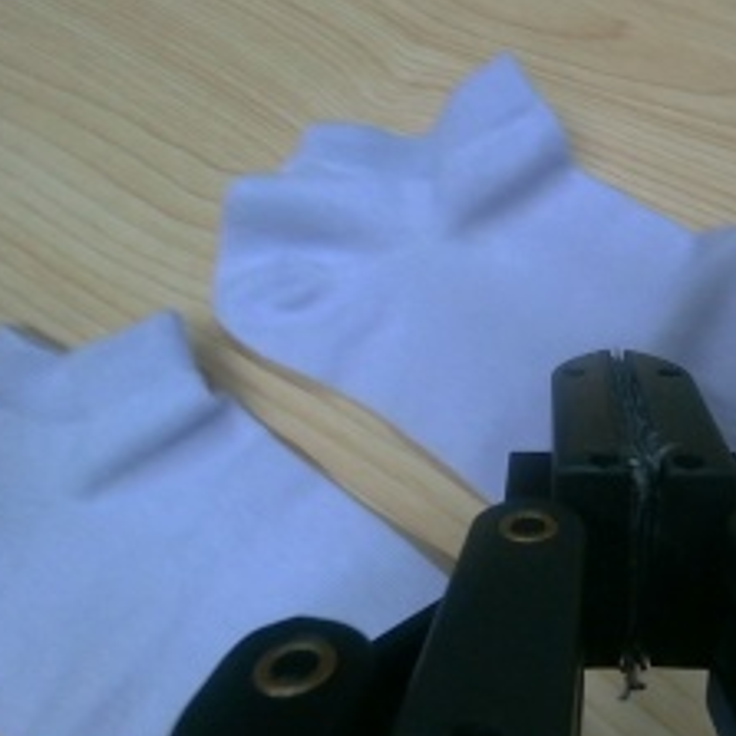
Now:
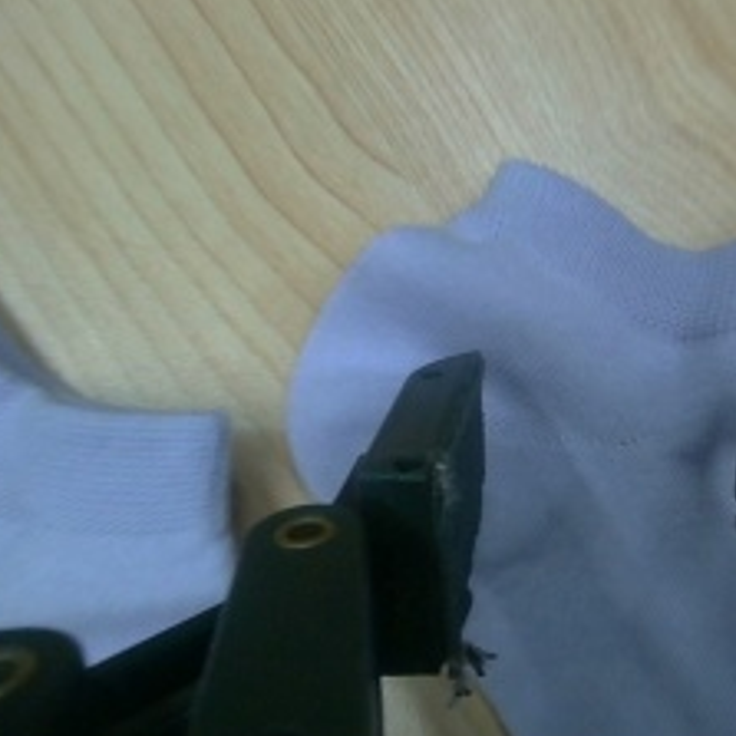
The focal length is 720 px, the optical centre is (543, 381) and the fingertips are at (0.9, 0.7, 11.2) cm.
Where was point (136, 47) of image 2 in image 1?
[78, 174]
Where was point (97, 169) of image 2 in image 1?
[75, 245]
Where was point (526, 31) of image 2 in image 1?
[301, 71]
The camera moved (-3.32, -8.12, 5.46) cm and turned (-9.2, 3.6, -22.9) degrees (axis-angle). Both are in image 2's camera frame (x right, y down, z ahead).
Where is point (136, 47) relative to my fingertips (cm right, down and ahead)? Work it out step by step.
Same point in image 1: (78, 174)
Lens distortion: small
Corrected for the turn = (78, 174) rotated by (9.2, -3.6, 22.9) degrees = (128, -169)
Parallax in y = -169 - 47 = -216 px
Pixels from centre = -169 - 381 = -550 px
Depth = (focal length · move down - pixels from centre · move ahead) / parallax = (720 · (-8.12) - (-550) · 5.46) / (-216) = (-5846.4 - (-3003)) / (-216) = -2843.4 / (-216) = 13.2 cm
Right of the camera = (x - centre x) · depth / focal length = (136 - 543) · 13.2 / 720 = -7.5 cm
Down from the camera = (y - centre y) · depth / focal length = (47 - 381) · 13.2 / 720 = -6.1 cm
From the fingertips = (right, down, depth) - fingertips = (-7.5, -6.1, 13.2) - (0.9, 0.7, 11.2) = (-8.4, -6.8, 2.0) cm
Between the fingers? no
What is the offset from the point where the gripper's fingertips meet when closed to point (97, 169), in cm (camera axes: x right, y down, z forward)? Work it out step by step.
Same point in image 1: (75, 245)
Lens distortion: small
Corrected for the turn = (75, 245) rotated by (9.2, -3.6, 22.9) degrees = (100, -90)
Parallax in y = -90 - 169 = -259 px
Pixels from centre = -90 - 381 = -471 px
Depth = (focal length · move down - pixels from centre · move ahead) / parallax = (720 · (-8.12) - (-471) · 5.46) / (-259) = (-5846.4 - (-2571.66)) / (-259) = -3274.74 / (-259) = 12.6 cm
Right of the camera = (x - centre x) · depth / focal length = (97 - 543) · 12.6 / 720 = -7.8 cm
Down from the camera = (y - centre y) · depth / focal length = (169 - 381) · 12.6 / 720 = -3.7 cm
From the fingertips = (right, down, depth) - fingertips = (-7.8, -3.7, 12.6) - (0.9, 0.7, 11.2) = (-8.7, -4.4, 1.4) cm
Between the fingers? no
